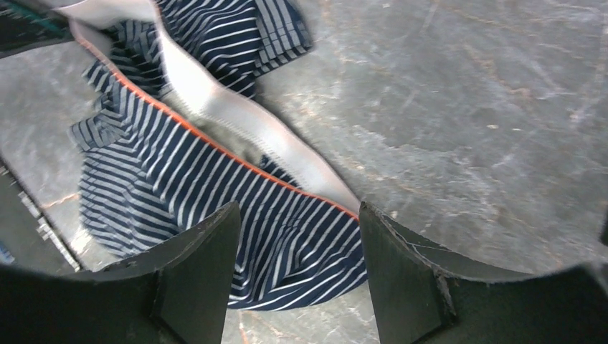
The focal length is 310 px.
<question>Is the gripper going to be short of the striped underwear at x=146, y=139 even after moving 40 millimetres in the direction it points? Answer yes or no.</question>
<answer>yes</answer>
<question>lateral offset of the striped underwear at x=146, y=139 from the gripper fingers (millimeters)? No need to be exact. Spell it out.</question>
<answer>left by one hundred two millimetres</answer>
